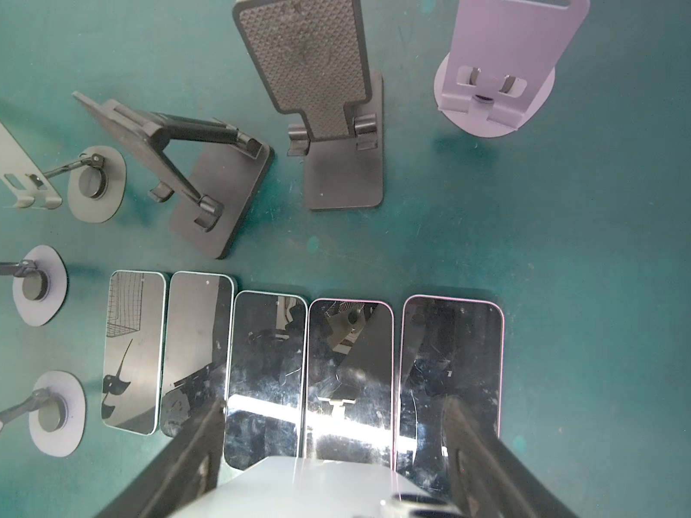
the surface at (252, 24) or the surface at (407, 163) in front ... surface at (252, 24)
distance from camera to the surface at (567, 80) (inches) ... 9
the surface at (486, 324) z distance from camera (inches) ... 9
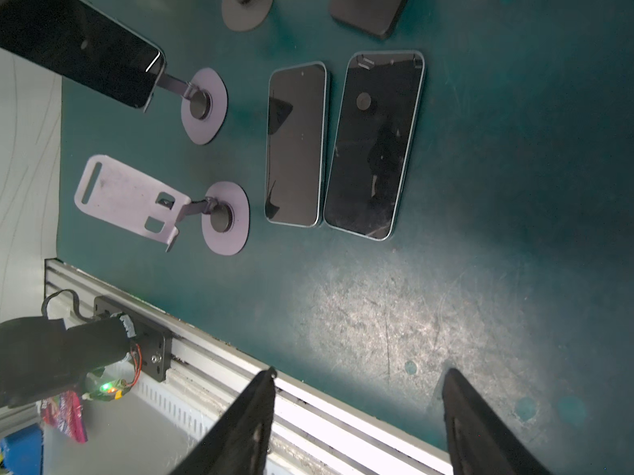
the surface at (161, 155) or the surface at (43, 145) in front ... surface at (161, 155)
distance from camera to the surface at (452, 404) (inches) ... 3
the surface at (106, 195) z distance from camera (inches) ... 11
